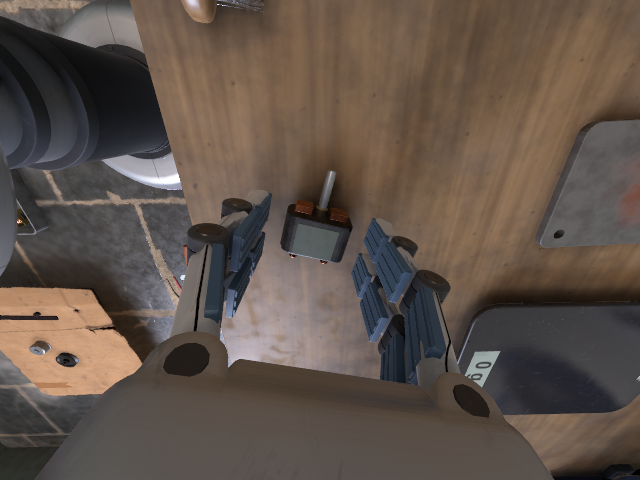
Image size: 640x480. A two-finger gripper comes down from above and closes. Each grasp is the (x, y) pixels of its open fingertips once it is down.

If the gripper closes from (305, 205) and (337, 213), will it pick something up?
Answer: No

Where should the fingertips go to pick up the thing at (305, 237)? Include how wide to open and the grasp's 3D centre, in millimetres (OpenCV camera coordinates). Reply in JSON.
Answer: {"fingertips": [[274, 196], [366, 221]], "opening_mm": 68, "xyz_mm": [1, -22, 169]}

